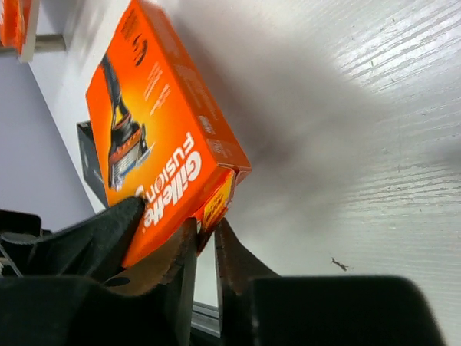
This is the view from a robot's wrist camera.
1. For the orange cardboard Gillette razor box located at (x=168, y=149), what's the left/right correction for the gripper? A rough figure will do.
Left by 0.02 m
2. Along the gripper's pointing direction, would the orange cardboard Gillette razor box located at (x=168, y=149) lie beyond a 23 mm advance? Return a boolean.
True
